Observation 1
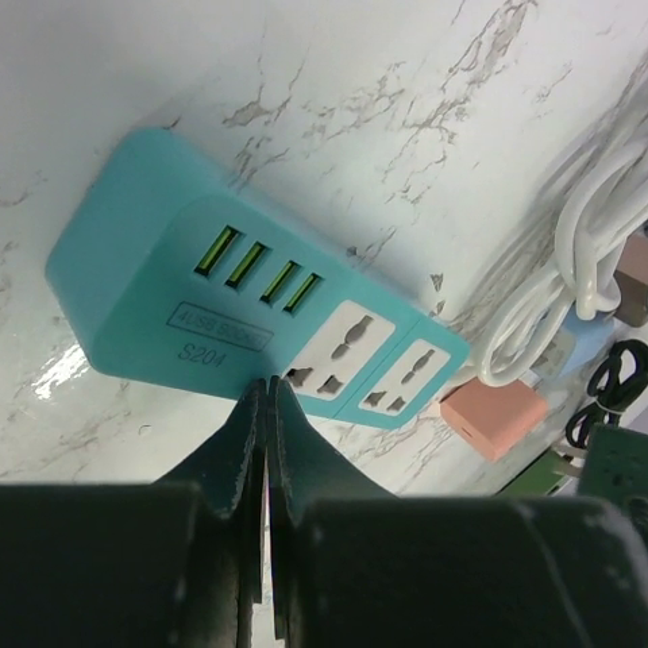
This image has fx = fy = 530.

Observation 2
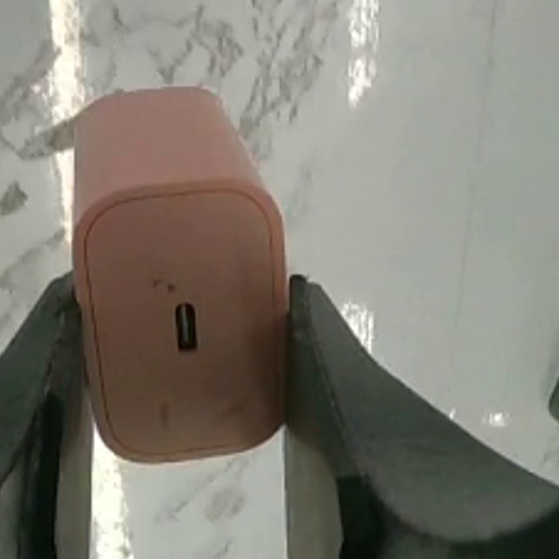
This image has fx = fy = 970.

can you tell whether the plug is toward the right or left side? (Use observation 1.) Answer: Right
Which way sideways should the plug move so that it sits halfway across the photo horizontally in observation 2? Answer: Right
